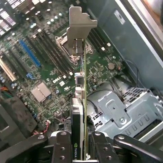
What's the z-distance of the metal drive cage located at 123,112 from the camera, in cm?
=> 32.5
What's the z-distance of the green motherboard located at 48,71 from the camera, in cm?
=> 38.4
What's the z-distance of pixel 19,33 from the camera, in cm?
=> 37.4
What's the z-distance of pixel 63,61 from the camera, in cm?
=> 38.5
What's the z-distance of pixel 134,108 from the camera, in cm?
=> 32.8
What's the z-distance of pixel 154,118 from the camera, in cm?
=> 33.3
